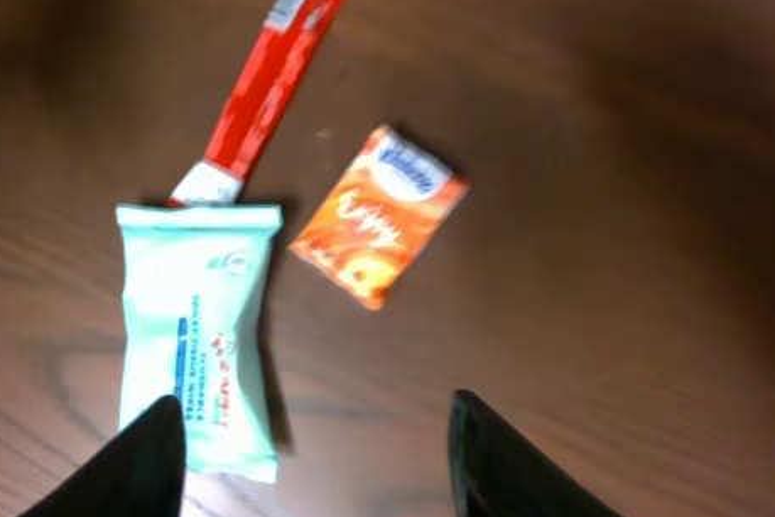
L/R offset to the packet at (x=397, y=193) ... 40 mm right
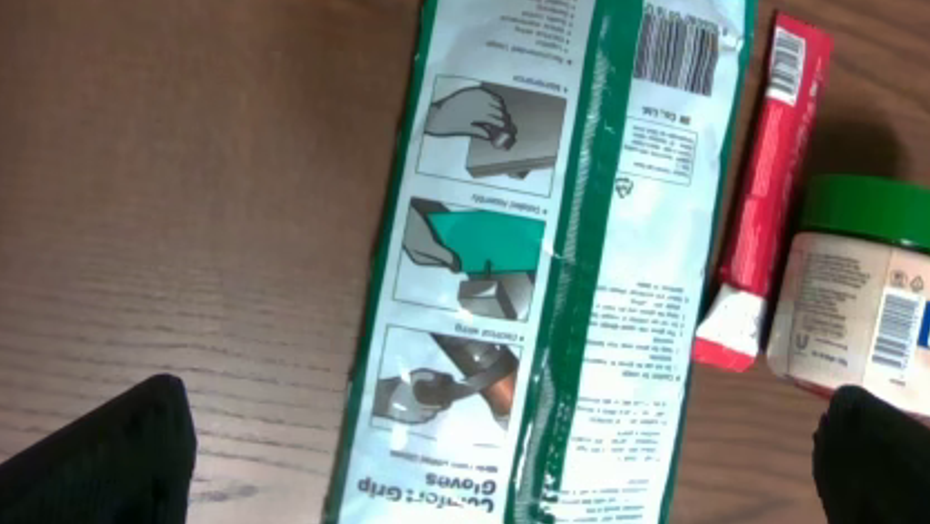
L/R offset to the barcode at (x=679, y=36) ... 67 mm right
